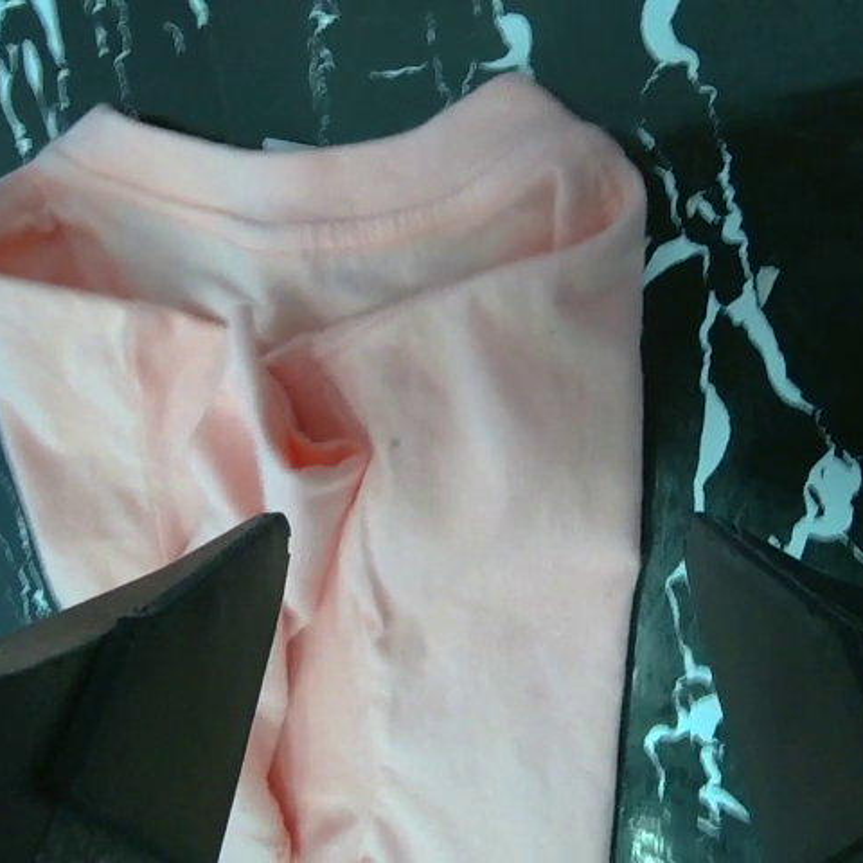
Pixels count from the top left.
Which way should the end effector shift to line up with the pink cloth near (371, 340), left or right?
Looks like left.

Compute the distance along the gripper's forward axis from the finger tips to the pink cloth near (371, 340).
About 0.061 m, forward only.

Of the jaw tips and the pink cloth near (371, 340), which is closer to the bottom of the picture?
The jaw tips are nearer the bottom of the picture than the pink cloth near (371, 340).

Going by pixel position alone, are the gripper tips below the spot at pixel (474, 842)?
No.

